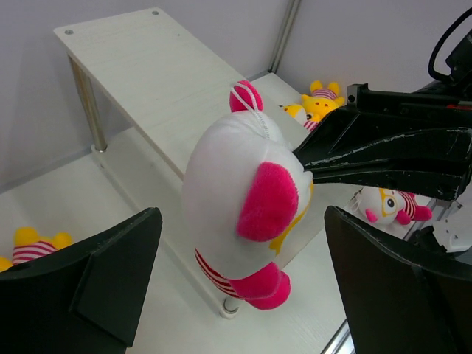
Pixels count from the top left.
Are the gripper fingertips closer than 0.027 m to the plush toy at (248, 188)? Return a boolean.
true

